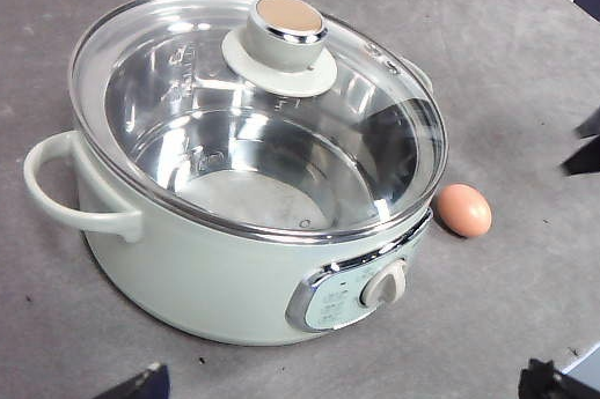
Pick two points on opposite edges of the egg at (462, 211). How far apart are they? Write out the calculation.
Real span ≈ 4.9 cm
Edges: (445, 229), (481, 193)
Span in the image = √((481 − 445)² + (229 − 193)²) = 51 px
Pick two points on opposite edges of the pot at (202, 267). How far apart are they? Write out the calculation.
Real span ≈ 21.9 cm
Edges: (69, 89), (417, 243)
Span in the image = √((417 − 69)² + (243 − 89)²) = 381 px
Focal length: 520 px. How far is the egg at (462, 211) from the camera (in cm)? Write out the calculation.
Distance = focal length × real span ÷ span in the image = 520 × 4.9 ÷ 51 = 50.0 cm
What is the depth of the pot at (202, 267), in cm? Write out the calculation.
Distance = focal length × real span ÷ span in the image = 520 × 21.9 ÷ 381 = 29.9 cm
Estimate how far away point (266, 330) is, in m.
0.342
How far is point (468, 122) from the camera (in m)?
0.643
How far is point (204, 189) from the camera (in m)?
0.444
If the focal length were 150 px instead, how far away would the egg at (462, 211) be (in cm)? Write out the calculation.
Distance = focal length × real span ÷ span in the image = 150 × 4.9 ÷ 51 = 14.4 cm
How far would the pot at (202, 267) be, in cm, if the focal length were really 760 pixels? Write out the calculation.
Distance = focal length × real span ÷ span in the image = 760 × 21.9 ÷ 381 = 43.7 cm
